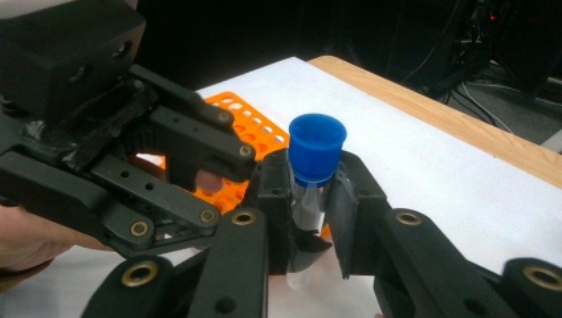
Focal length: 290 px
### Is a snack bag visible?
no

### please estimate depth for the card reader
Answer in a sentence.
I can't find the card reader in this picture.

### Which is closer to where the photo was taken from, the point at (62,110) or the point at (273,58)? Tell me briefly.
Closer: the point at (62,110)

